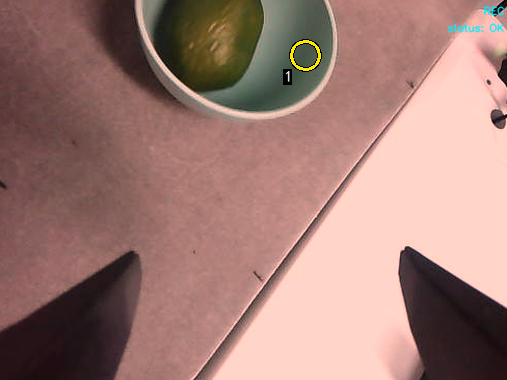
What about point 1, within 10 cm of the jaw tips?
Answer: no
